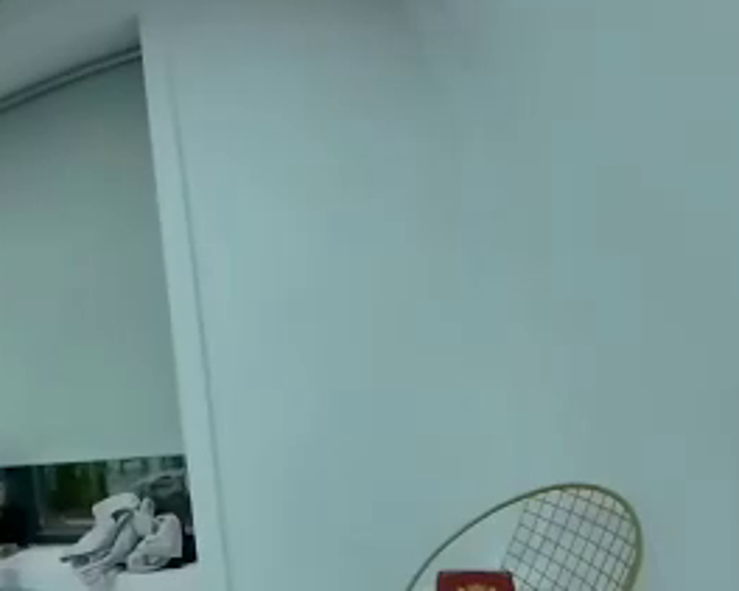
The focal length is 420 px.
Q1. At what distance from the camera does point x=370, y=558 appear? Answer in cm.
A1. 123.4 centimeters

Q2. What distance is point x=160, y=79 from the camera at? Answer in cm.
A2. 152.1 centimeters

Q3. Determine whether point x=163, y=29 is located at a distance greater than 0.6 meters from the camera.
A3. yes

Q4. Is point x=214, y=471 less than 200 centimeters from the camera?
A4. yes

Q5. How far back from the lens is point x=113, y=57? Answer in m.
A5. 1.670 meters

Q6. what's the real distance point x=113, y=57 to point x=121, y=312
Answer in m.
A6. 1.216 meters

